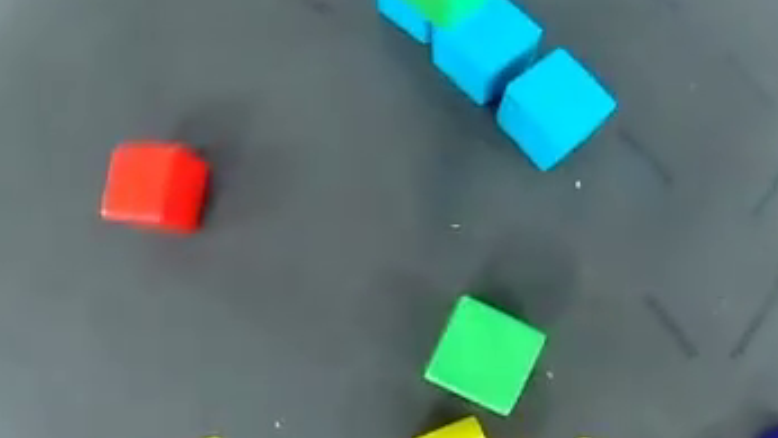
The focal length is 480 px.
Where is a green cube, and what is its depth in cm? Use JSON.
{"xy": [484, 353], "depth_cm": 14.6}
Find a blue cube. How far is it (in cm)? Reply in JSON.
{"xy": [554, 106], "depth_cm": 15.1}
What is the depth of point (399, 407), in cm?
17.6
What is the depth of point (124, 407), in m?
0.179
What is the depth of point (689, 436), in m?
0.171
